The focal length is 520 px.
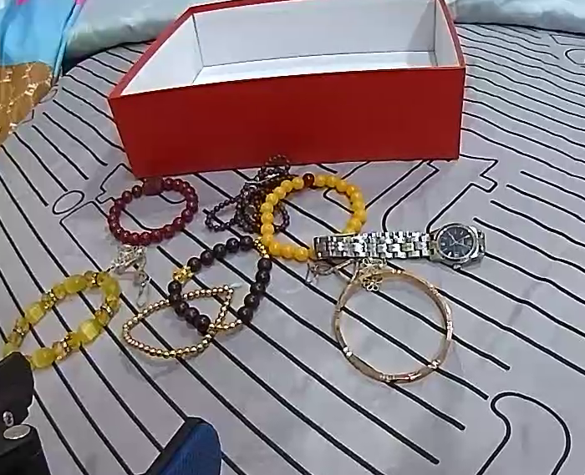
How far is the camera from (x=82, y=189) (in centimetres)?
37.2

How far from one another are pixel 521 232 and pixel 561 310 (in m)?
0.058

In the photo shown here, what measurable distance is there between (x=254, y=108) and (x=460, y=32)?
27.7 centimetres

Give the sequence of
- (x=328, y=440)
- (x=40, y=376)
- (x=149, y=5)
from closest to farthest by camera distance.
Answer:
(x=328, y=440) → (x=40, y=376) → (x=149, y=5)

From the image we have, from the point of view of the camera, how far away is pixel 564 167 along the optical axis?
30.2 cm

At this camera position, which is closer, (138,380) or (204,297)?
(138,380)

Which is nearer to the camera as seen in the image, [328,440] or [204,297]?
[328,440]

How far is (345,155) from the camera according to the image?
1.090ft

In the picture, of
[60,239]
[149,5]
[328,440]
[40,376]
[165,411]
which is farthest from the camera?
[149,5]

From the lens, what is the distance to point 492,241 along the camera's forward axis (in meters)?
0.269

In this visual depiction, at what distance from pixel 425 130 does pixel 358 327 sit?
138 millimetres

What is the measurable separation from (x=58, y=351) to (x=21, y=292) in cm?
7.0

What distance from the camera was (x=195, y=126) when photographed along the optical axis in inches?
12.91

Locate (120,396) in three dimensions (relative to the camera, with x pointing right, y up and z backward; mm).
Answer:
(-88, -75, -239)

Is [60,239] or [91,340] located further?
[60,239]

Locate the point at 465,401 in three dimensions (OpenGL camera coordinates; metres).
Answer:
(0.072, -0.071, -0.205)

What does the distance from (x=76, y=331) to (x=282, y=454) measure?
0.138 m

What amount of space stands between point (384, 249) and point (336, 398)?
0.300 ft

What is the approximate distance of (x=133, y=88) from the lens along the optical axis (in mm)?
357

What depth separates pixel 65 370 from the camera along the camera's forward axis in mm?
257

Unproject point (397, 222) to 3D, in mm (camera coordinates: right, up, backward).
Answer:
(59, 9, -290)

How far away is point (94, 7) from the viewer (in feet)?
2.067

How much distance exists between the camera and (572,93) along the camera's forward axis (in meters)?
0.369
